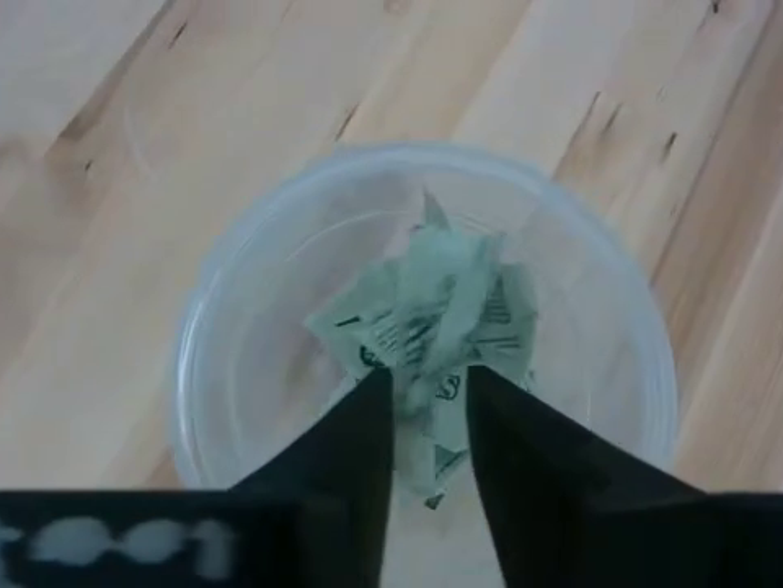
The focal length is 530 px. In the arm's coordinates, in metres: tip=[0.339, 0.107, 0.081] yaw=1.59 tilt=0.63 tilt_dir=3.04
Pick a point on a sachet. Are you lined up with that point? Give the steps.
Sachet: at (431, 319)
Spot straight below the gripper: (427, 398)
Gap right in the image ≈ 0.000 m
Gap up in the image ≈ 0.017 m
Image right, in the arm's axes = (cos(yaw), sin(yaw)) = (cos(1.59), sin(1.59)) = (-0.019, 1.000)
Image up, in the arm's axes = (-sin(yaw), cos(yaw)) = (-1.000, -0.019)
Move = gap right × image right + gap up × image up = 0.000 × (-0.019, 1.000) + 0.017 × (-1.000, -0.019) = (-0.017, 0.000) m
New position = tip + move = (0.339, 0.107) + (-0.017, 0.000) = (0.322, 0.107) m
Length of the move = √((-0.017)² + 0.000²) = 0.017 m
Lined up (within 0.02 m)? 0.017 < 0.02, so yes
